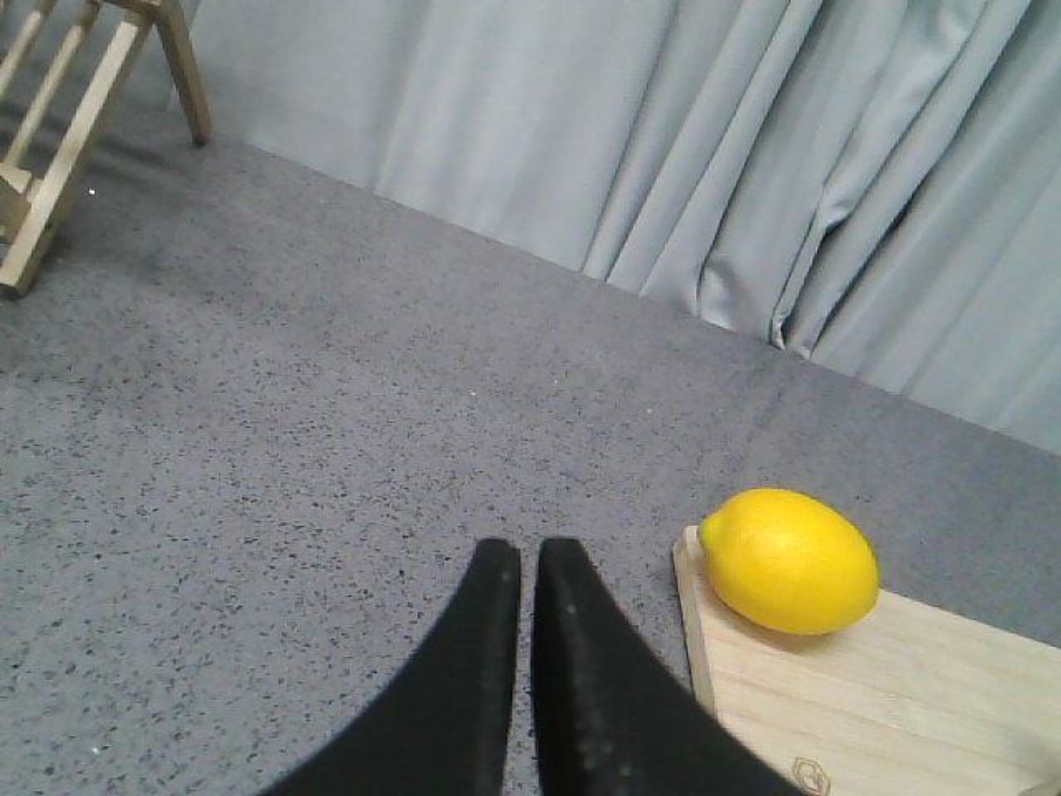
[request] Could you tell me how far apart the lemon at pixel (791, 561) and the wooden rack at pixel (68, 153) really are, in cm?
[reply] 42 cm.
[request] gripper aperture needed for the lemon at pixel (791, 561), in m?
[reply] 0.08 m.
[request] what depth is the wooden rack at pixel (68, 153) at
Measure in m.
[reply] 0.44 m.
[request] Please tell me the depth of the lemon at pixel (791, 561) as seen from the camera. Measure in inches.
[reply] 15 in.
